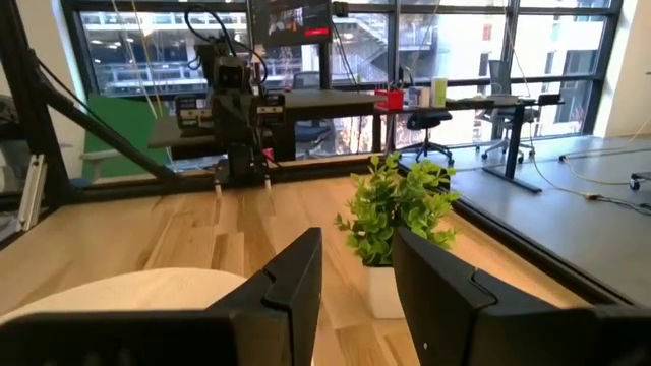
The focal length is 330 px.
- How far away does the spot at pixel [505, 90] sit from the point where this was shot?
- 3.49 m
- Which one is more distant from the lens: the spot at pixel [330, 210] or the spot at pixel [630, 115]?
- the spot at pixel [630, 115]
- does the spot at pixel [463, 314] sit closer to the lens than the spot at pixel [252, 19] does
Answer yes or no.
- yes
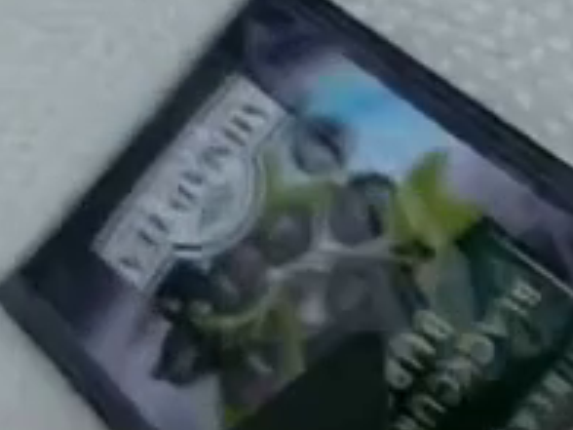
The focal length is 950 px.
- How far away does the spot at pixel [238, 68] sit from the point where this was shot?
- 0.14 m
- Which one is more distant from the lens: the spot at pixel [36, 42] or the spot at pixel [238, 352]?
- the spot at pixel [36, 42]
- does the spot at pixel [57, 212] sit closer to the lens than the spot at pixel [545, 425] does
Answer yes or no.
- no
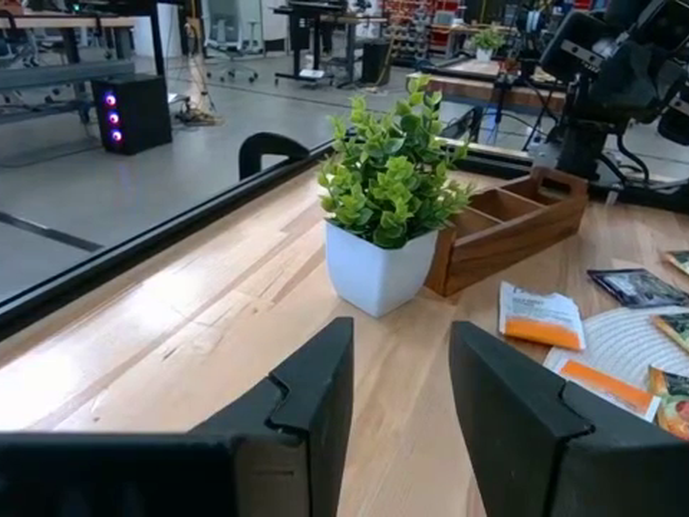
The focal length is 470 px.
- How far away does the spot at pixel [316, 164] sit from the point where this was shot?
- 0.70 m
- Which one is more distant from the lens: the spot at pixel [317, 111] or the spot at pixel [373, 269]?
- the spot at pixel [317, 111]
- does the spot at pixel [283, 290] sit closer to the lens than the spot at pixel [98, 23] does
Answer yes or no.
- yes
